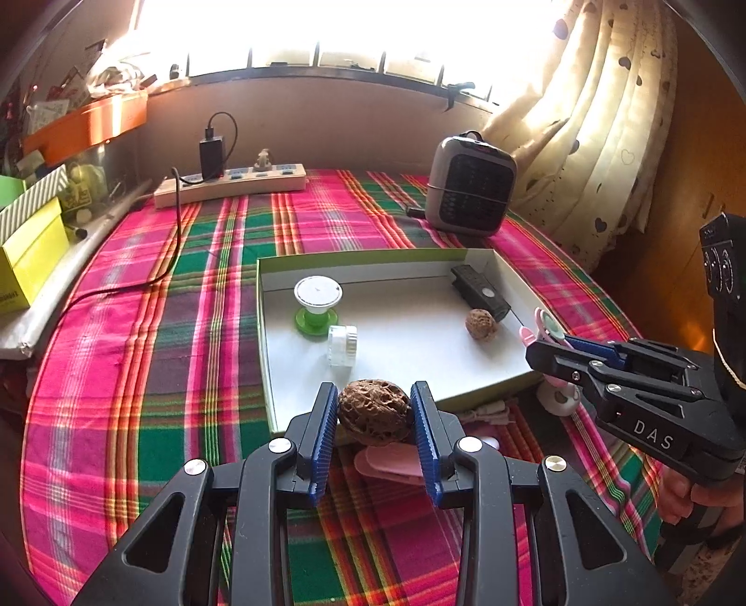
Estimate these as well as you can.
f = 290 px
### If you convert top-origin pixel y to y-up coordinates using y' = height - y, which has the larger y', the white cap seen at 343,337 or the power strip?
the power strip

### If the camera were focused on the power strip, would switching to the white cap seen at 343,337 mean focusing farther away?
no

